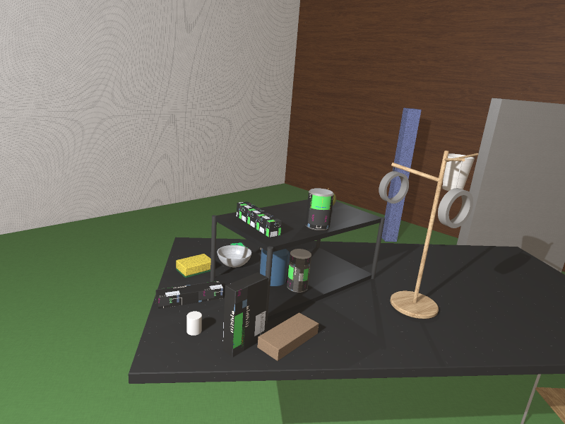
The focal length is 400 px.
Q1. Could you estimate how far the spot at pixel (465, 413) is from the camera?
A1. Looks like 190 centimetres.

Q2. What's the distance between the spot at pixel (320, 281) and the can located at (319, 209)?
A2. roughly 29 centimetres

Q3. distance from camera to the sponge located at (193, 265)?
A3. 130 centimetres.

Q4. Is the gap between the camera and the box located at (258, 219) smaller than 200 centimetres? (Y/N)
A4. Y

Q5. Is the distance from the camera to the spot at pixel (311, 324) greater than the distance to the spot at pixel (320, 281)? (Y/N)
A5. N

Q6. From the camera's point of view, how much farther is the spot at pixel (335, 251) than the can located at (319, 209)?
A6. by 45 centimetres

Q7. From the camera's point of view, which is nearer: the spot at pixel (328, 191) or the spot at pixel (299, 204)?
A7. The nearer one is the spot at pixel (328, 191).

